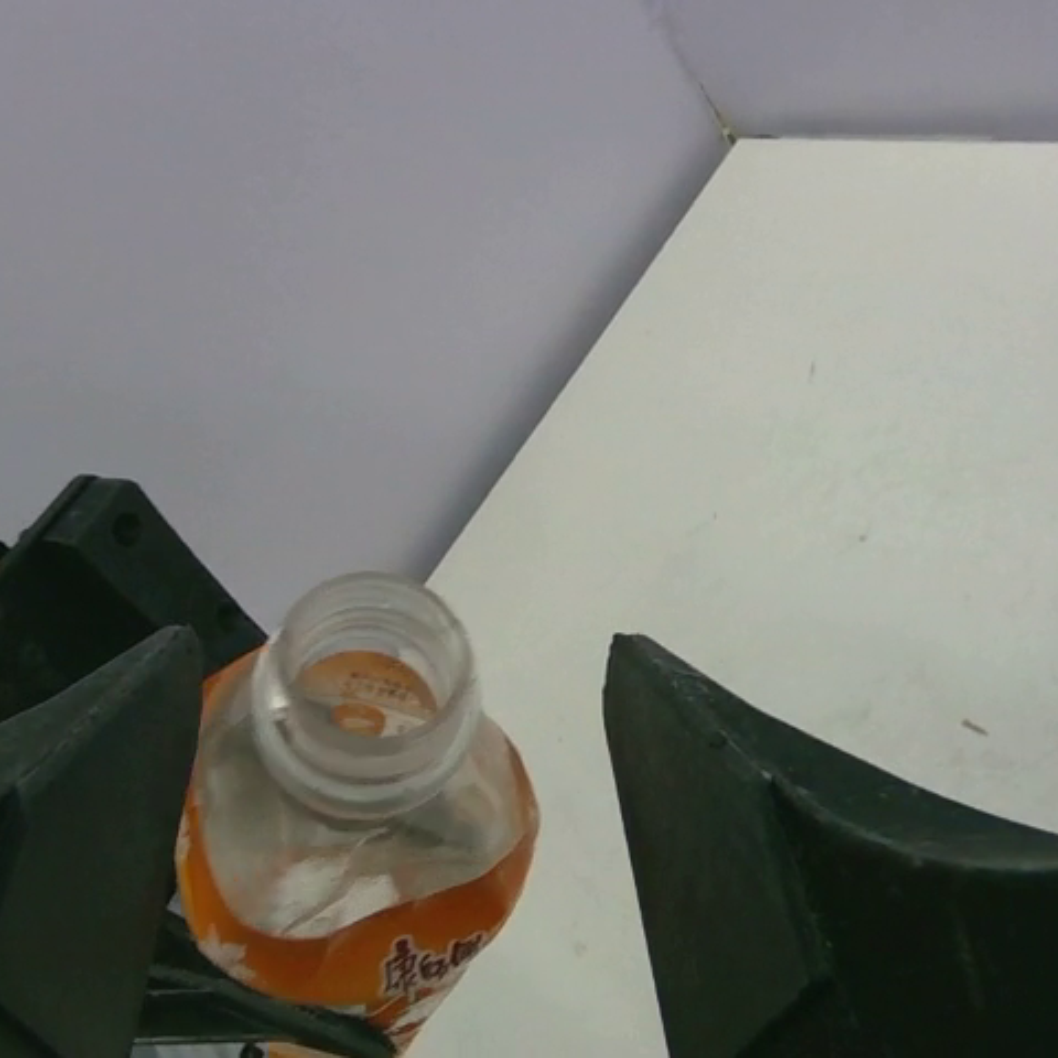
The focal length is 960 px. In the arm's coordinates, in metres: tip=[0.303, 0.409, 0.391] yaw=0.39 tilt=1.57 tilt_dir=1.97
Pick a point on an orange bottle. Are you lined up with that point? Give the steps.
Orange bottle: at (360, 821)
Spot straight below the gripper: (1008, 1052)
Error right in the picture ≈ -0.016 m
Error up in the picture ≈ -0.020 m (measured in the arm's xy plane; from this camera angle, the point appears above the landing spot)
Picture right, in the arm's axes = (cos(yaw), sin(yaw)) = (cos(0.39), sin(0.39)) = (0.925, 0.380)
Picture up, in the arm's axes = (-sin(yaw), cos(yaw)) = (-0.380, 0.925)
Move = error right × picture right + error up × picture up = -0.016 × (0.925, 0.380) + (-0.020) × (-0.380, 0.925) = (-0.007, -0.025) m
Target = tip + move = (0.303, 0.409) + (-0.007, -0.025) = (0.296, 0.384) m
Distance to move = √((-0.007)² + (-0.025)²) = 0.026 m
Lined up (within 0.02 m)? 0.026 ≥ 0.02, so no
